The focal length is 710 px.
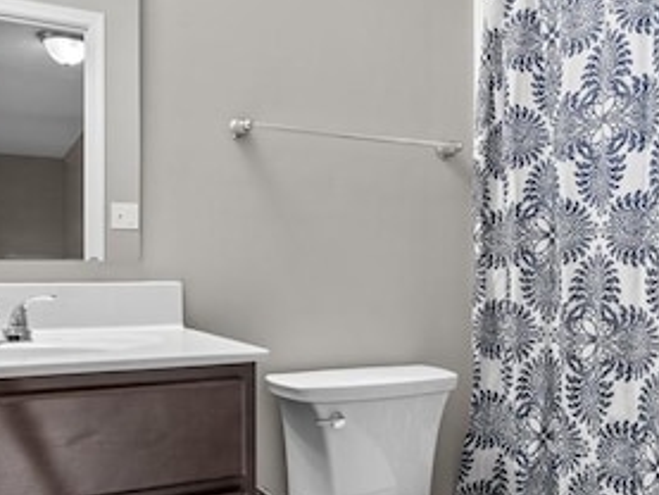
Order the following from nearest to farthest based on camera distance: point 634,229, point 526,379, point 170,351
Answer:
point 170,351 < point 634,229 < point 526,379

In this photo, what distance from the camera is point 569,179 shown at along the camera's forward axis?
5.73ft

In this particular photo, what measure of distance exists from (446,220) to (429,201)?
76mm

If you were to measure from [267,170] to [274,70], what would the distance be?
0.84ft

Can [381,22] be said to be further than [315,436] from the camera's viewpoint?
Yes

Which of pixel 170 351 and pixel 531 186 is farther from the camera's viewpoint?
pixel 531 186

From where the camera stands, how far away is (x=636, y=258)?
1564 mm

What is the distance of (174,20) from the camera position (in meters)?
1.73

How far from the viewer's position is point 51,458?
1060 mm

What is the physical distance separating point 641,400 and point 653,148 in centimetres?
55

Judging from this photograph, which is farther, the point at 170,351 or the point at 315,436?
the point at 315,436

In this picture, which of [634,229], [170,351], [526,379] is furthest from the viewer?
[526,379]

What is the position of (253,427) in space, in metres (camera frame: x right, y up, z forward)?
(-0.13, -0.31, 1.23)

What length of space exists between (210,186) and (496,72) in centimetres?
88

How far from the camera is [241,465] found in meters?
1.20

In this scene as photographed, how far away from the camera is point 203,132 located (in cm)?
175

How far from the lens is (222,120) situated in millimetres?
1774

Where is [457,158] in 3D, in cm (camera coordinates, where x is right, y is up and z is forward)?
(38, 26, 208)

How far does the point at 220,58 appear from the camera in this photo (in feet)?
5.84

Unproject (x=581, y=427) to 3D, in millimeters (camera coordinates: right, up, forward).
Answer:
(606, -432, 1674)

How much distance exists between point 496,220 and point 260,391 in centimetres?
82

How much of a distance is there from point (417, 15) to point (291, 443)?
48.3 inches

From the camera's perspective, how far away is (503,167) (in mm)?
2003
